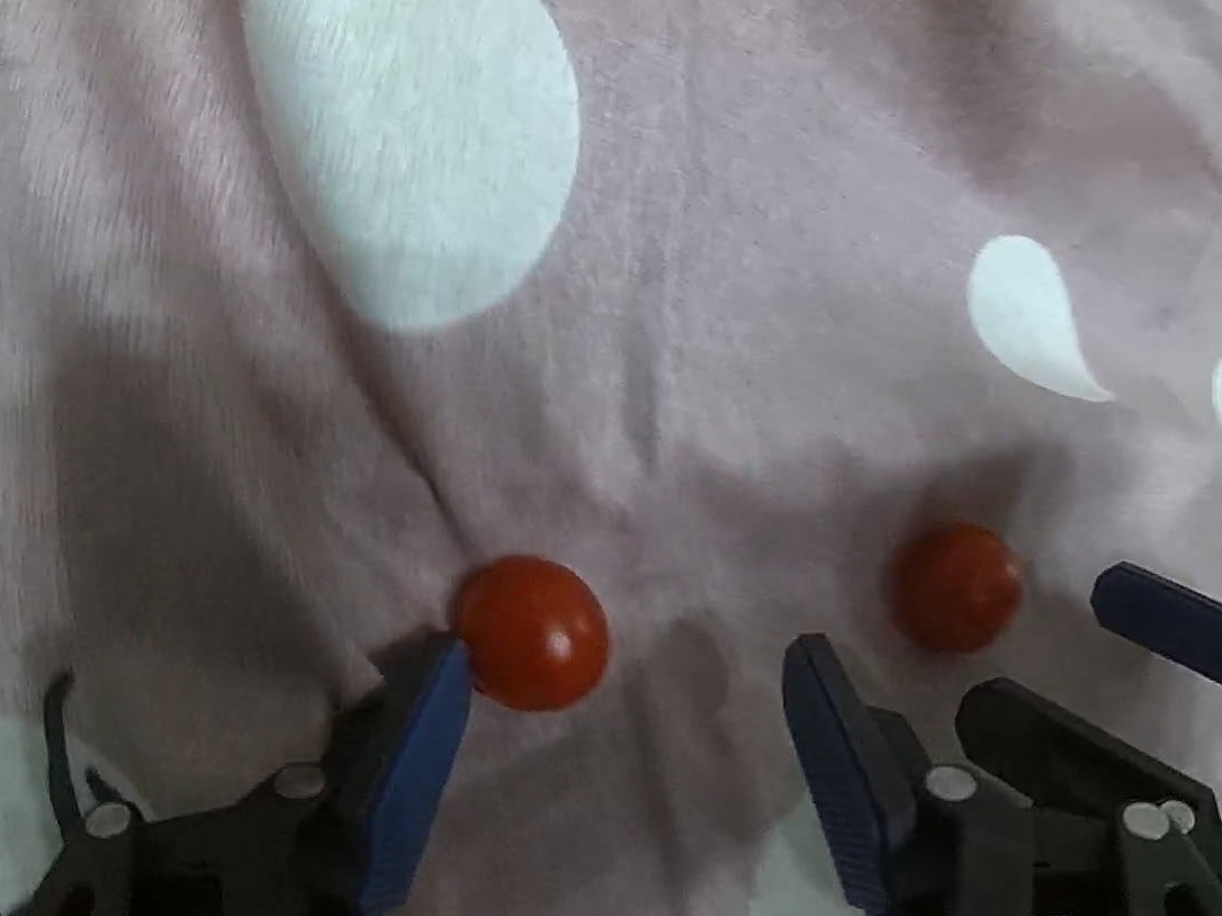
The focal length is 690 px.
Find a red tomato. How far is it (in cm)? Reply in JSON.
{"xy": [532, 625], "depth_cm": 11.7}
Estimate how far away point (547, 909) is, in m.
0.109
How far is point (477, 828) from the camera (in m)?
0.113
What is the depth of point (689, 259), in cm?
12.7
